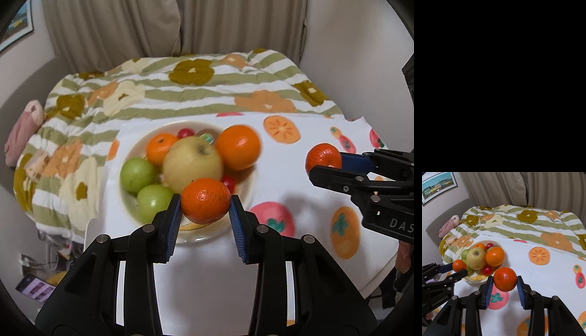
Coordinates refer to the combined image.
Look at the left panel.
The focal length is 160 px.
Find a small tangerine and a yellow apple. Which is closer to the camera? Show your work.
Small tangerine: pixel (205, 201), depth ≈ 10.2 cm
Yellow apple: pixel (193, 161), depth ≈ 16.0 cm
Depths: 10.2 < 16.0
Answer: small tangerine
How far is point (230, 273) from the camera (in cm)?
15.9
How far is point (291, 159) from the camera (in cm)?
25.8
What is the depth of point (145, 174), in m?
0.192
